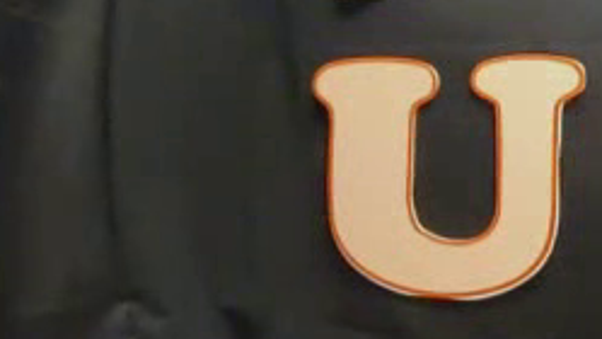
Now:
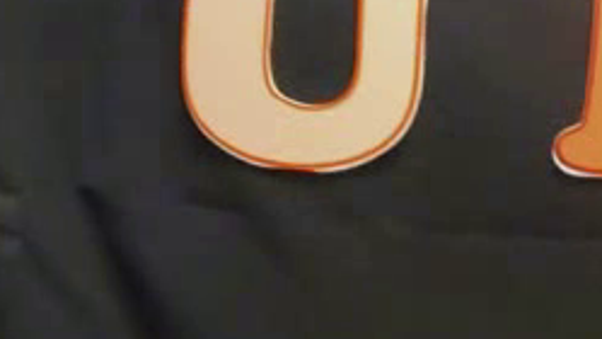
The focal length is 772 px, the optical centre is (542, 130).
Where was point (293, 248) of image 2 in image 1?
out of view
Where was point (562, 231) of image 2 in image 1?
out of view
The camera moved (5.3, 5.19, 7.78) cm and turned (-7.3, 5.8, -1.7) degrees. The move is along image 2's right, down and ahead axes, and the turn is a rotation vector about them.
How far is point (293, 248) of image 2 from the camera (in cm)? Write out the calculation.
Match in image 1: out of view, so can't triangulate
Estimated depth ≈ 78.7 cm
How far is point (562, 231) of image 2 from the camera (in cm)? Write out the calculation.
Match in image 1: out of view, so can't triangulate
Estimated depth ≈ 79.0 cm
